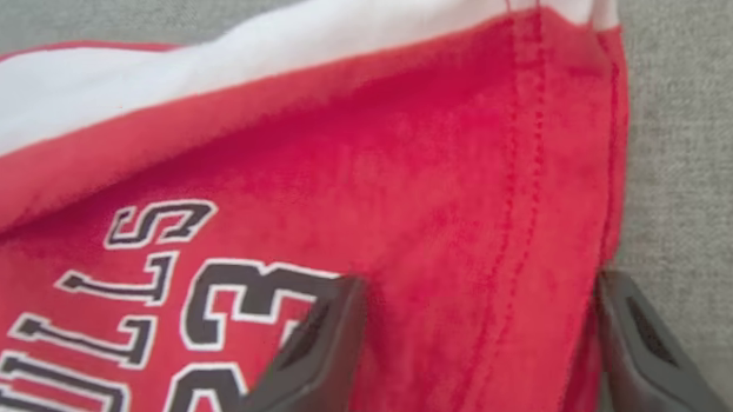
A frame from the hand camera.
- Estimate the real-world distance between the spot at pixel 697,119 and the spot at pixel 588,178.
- ~0.026 meters.
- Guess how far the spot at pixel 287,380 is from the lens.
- ~0.084 meters.
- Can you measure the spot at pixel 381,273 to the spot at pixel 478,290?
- ~0.020 meters.
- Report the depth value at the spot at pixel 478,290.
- ~0.100 meters.
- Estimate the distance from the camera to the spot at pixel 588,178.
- ~0.099 meters.
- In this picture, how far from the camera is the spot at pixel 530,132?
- ~0.107 meters.
